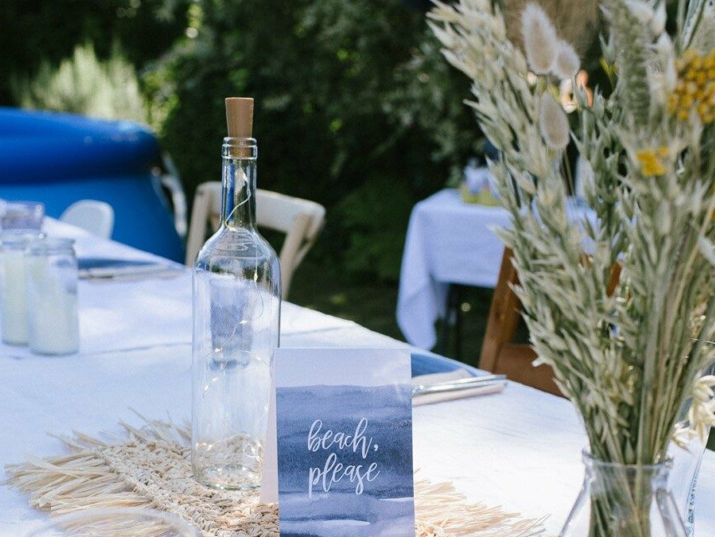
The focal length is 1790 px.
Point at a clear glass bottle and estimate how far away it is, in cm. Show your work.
Pixel: (233, 329)
Edge pixels: (225, 488), (244, 103)
Size in the image = √((244 − 225)² + (488 − 103)²) = 385 px
True size ≈ 29.1 cm
Depth = focal length × true size ÷ size in the image = 1790 × 29.1 ÷ 385 = 135.3 cm
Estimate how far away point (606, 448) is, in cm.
99.1
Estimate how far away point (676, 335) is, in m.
0.965
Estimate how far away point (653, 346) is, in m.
0.957
